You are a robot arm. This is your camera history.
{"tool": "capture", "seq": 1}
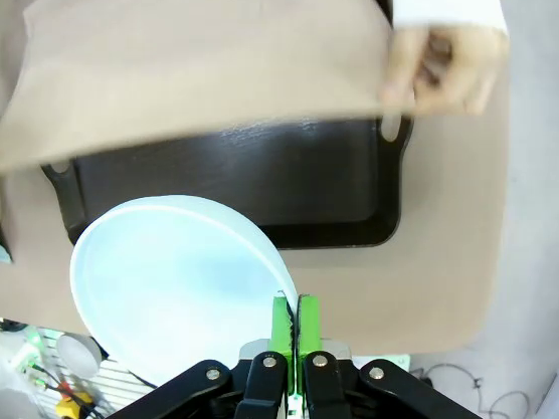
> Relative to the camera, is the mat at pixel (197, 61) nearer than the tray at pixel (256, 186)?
yep
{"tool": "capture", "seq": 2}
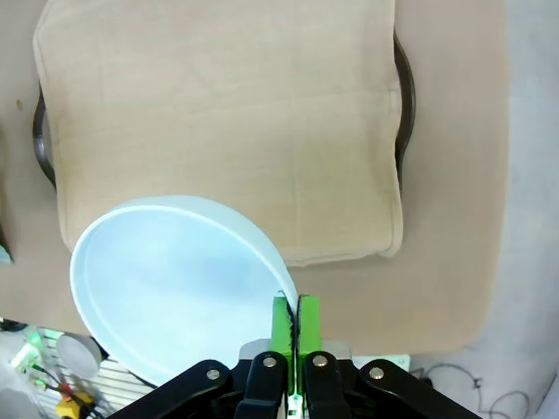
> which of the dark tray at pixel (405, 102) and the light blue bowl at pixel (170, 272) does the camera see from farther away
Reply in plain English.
The dark tray is the farther one.
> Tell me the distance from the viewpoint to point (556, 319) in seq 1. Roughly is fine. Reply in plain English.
Close to 1310 millimetres.
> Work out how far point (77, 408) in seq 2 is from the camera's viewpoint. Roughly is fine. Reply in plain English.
Looks like 713 millimetres.
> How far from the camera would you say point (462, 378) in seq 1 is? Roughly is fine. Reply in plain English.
The camera is 1474 millimetres from point (462, 378) in seq 1.
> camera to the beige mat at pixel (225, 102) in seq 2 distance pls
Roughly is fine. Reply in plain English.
I'd say 353 millimetres.
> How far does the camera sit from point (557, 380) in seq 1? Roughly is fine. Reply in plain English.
1382 millimetres or so.
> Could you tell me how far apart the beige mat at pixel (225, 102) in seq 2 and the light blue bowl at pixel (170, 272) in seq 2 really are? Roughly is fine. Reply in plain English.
Close to 223 millimetres.
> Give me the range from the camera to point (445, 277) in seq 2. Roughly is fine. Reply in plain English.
The camera is 382 millimetres from point (445, 277) in seq 2.
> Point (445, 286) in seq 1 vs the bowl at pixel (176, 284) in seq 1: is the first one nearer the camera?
nope
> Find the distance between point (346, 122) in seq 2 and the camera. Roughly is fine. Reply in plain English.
341 millimetres or so.
